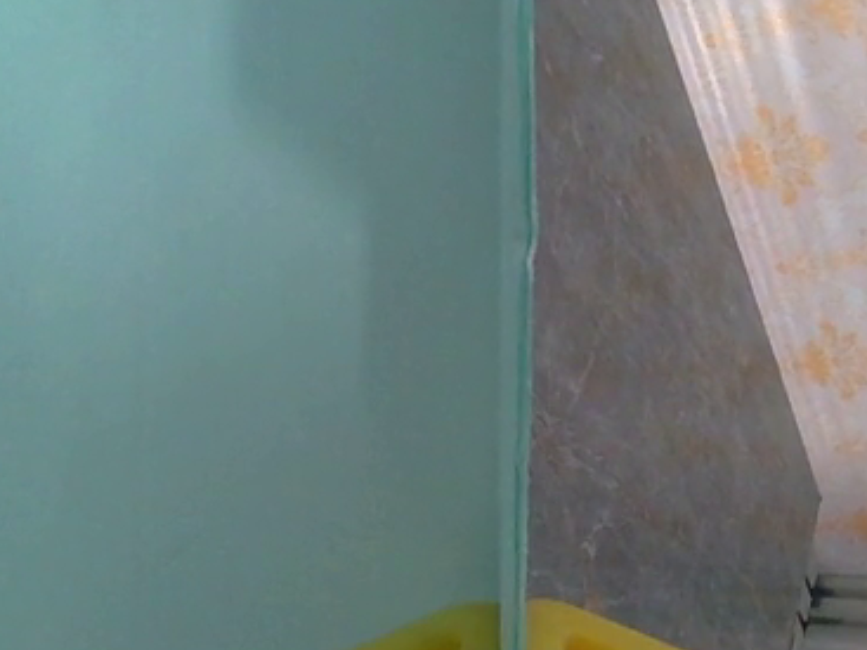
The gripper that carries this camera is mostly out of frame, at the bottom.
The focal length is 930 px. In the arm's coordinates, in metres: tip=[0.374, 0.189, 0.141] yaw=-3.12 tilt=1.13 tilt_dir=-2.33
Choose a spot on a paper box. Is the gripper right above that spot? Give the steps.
Paper box: pixel (142, 124)
Going straight down, the gripper lands at: (193, 620)
Error right in the picture: about -0.013 m
Error up in the picture: about 0.067 m
Picture right, in the arm's axes = (cos(yaw), sin(yaw)) = (cos(-3.12), sin(-3.12)) = (-1.000, -0.022)
Picture up, in the arm's axes = (-sin(yaw), cos(yaw)) = (0.022, -1.000)
Move = error right * picture right + error up * picture up = -0.013 * (-1.000, -0.022) + 0.067 * (0.022, -1.000) = (0.014, -0.067) m
Target = tip + move = (0.374, 0.189) + (0.014, -0.067) = (0.388, 0.122) m
Length of the move = sqrt(0.014^2 + (-0.067)^2) = 0.068 m
Lined up (within 0.02 m)? 0.068 >= 0.02, so no
